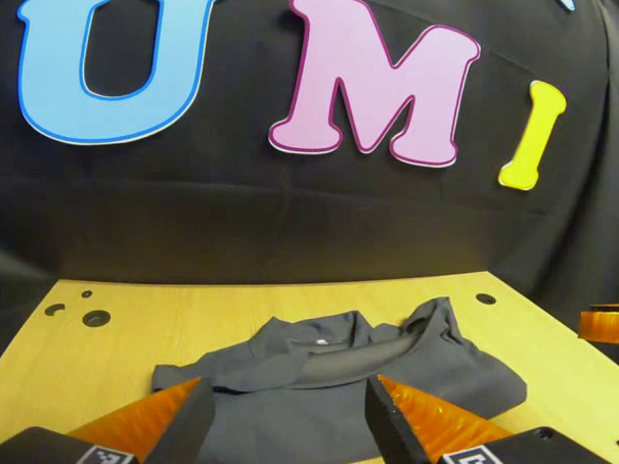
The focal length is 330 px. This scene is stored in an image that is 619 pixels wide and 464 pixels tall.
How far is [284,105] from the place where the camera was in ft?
1.485

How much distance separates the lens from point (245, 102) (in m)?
0.435

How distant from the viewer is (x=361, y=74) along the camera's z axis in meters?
0.449

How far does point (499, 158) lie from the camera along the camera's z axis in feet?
1.979

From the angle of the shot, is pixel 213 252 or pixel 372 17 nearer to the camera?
pixel 372 17

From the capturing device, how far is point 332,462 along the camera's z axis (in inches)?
10.56

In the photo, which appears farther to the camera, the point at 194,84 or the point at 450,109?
the point at 450,109

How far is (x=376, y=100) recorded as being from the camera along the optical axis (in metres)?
0.478

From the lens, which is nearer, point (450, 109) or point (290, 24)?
point (290, 24)

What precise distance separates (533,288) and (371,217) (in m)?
0.693

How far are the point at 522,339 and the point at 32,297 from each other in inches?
39.32

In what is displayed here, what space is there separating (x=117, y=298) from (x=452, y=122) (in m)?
0.723

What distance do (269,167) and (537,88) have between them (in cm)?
62.5

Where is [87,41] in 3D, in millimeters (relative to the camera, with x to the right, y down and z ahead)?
(-299, -304, 298)

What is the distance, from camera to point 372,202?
1.926ft

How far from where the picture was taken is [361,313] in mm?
588

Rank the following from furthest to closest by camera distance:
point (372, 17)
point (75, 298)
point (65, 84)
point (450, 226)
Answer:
point (450, 226) → point (75, 298) → point (372, 17) → point (65, 84)

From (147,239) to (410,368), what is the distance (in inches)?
19.05

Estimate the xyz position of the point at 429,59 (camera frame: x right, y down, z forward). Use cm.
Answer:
(20.7, -33.1, 45.8)

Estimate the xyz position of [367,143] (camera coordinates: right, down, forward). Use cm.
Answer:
(9.7, -16.6, 51.7)

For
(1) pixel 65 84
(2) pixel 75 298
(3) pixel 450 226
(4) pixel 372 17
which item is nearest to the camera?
(1) pixel 65 84

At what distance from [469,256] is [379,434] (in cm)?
73.6

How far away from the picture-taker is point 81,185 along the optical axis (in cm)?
41.8
